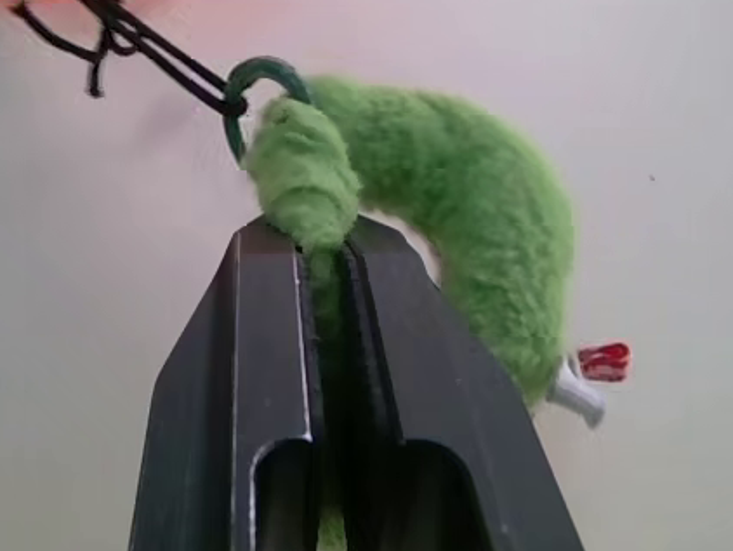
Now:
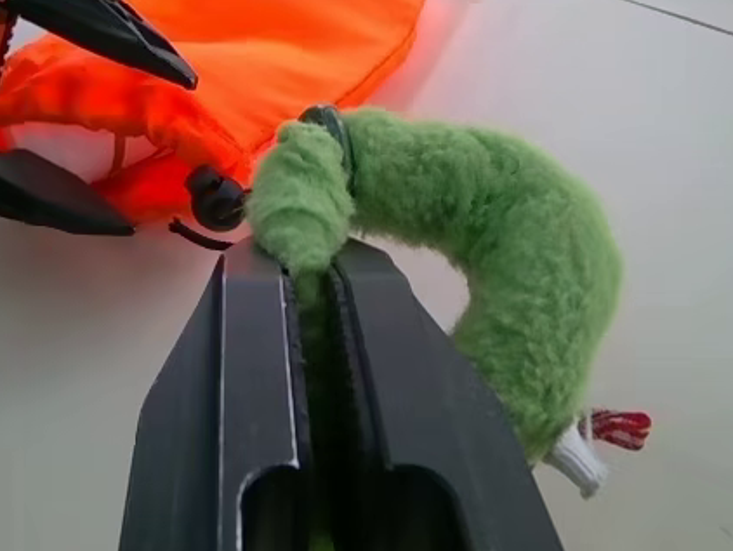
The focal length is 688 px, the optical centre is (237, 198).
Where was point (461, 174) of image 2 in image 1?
moved
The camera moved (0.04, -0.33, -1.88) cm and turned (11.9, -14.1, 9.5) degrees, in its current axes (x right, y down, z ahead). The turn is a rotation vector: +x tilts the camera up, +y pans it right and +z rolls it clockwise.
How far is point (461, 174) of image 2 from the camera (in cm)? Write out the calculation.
In image 1: it moved, so can't triangulate
Depth by eye ≈ 10.3 cm
